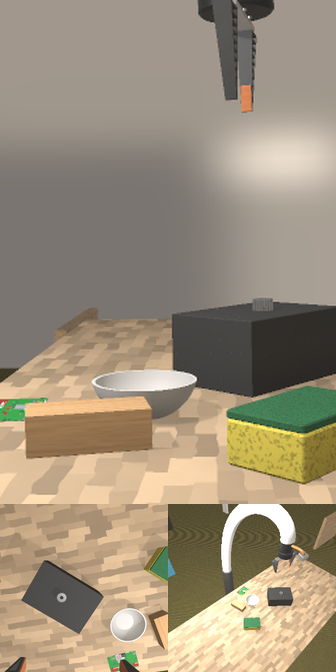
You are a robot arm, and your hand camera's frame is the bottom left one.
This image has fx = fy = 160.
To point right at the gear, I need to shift 1.6 cm to the left and 1.1 cm up.
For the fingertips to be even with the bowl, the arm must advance 29.1 cm.
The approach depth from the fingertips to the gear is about 21.2 cm.
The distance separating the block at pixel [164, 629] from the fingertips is 37.7 cm.
